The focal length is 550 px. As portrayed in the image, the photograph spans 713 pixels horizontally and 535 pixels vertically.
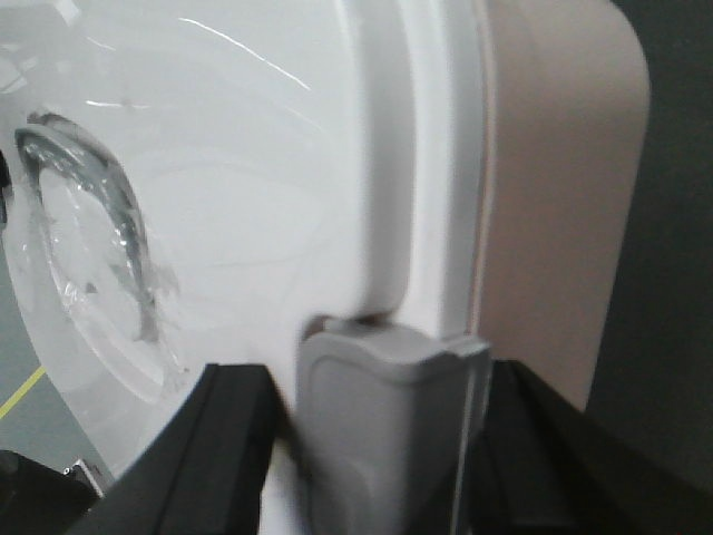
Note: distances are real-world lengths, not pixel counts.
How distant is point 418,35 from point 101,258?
127 mm

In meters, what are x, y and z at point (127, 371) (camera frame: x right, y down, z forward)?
(-0.080, 0.043, 0.197)

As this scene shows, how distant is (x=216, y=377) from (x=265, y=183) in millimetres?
37

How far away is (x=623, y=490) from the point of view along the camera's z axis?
7.0 centimetres

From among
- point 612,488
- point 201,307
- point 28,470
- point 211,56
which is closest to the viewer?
point 612,488

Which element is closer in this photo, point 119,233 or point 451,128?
point 451,128

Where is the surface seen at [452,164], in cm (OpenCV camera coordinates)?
(1.4, -1.2, 7.9)

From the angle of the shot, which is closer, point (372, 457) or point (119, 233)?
point (372, 457)

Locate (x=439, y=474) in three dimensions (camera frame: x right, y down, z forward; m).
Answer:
(0.013, 0.036, 0.089)

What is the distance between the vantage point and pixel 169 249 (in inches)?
5.21

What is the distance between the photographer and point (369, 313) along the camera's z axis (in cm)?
8.8

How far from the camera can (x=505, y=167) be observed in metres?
0.083

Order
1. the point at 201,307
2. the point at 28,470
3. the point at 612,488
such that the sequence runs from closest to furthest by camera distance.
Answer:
1. the point at 612,488
2. the point at 201,307
3. the point at 28,470

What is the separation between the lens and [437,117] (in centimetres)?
7.8

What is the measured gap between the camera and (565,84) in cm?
8.6

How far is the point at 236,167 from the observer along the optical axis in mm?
101

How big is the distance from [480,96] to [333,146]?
0.022m

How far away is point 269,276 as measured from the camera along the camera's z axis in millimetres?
103

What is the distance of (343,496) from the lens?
0.316 feet

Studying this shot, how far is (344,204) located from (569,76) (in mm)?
41

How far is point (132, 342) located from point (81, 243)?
3.6 cm
